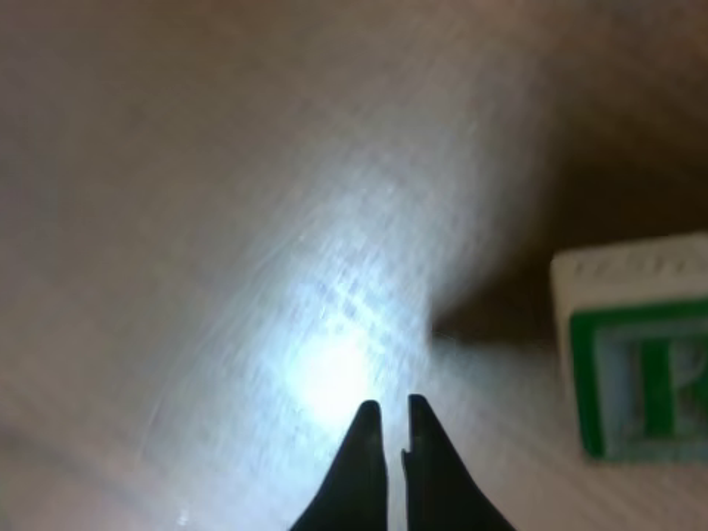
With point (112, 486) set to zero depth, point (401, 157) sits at -5.9 cm.
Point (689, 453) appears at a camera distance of 6.9 cm.
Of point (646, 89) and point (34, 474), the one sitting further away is point (34, 474).
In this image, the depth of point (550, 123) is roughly 9.0 cm.
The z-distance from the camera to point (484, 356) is 10.8 cm.
